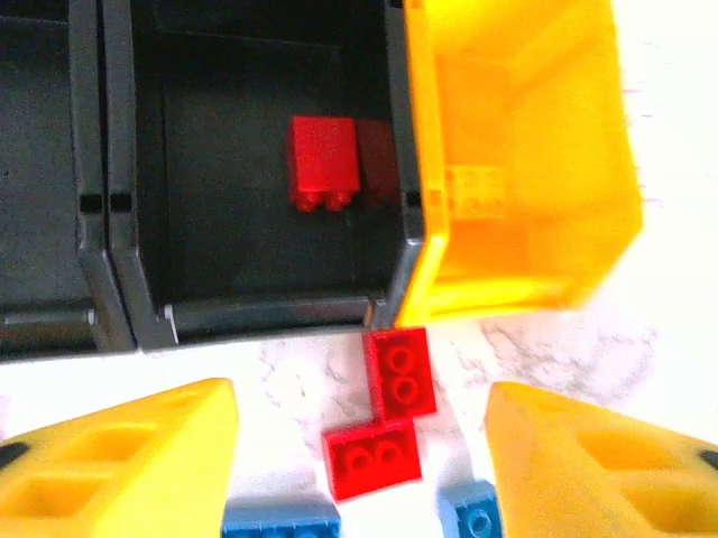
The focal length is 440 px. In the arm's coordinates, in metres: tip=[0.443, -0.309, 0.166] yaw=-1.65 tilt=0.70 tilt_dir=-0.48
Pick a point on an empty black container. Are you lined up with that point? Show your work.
Empty black container: pixel (45, 168)
Going straight down, the gripper lands at: (276, 352)
Error right in the image ~ -0.118 m
Error up in the image ~ 0.091 m
Image right, in the arm's axes = (cos(yaw), sin(yaw)) = (cos(-1.65), sin(-1.65)) = (-0.079, -0.997)
Image up, in the arm's axes = (-sin(yaw), cos(yaw)) = (0.997, -0.079)
Move = error right * image right + error up * image up = -0.118 * (-0.079, -0.997) + 0.091 * (0.997, -0.079) = (0.100, 0.110) m
New position = tip + move = (0.443, -0.309) + (0.100, 0.110) = (0.543, -0.199) m
Distance to move = sqrt(0.100**2 + 0.110**2) = 0.149 m
Lined up (within 0.02 m)? 0.149 >= 0.02, so no
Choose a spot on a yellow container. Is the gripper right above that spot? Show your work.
Yellow container: pixel (527, 258)
Going straight down, the gripper lands at: (276, 352)
Error right in the image ~ 0.160 m
Error up in the image ~ 0.059 m
Image right, in the arm's axes = (cos(yaw), sin(yaw)) = (cos(-1.65), sin(-1.65)) = (-0.079, -0.997)
Image up, in the arm's axes = (-sin(yaw), cos(yaw)) = (0.997, -0.079)
Move = error right * image right + error up * image up = 0.160 * (-0.079, -0.997) + 0.059 * (0.997, -0.079) = (0.046, -0.164) m
New position = tip + move = (0.443, -0.309) + (0.046, -0.164) = (0.489, -0.473) m
Distance to move = sqrt(0.046**2 + (-0.164)**2) = 0.170 m
Lined up (within 0.02 m)? 0.170 >= 0.02, so no
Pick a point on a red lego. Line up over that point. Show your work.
Red lego: pixel (327, 163)
Going straight down, the gripper lands at: (276, 352)
Error right in the image ~ 0.017 m
Error up in the image ~ 0.096 m
Image right, in the arm's axes = (cos(yaw), sin(yaw)) = (cos(-1.65), sin(-1.65)) = (-0.079, -0.997)
Image up, in the arm's axes = (-sin(yaw), cos(yaw)) = (0.997, -0.079)
Move = error right * image right + error up * image up = 0.017 * (-0.079, -0.997) + 0.096 * (0.997, -0.079) = (0.094, -0.025) m
New position = tip + move = (0.443, -0.309) + (0.094, -0.025) = (0.537, -0.334) m
Distance to move = sqrt(0.094**2 + (-0.025)**2) = 0.097 m
Lined up already (within 0.02 m)? 0.097 >= 0.02, so no
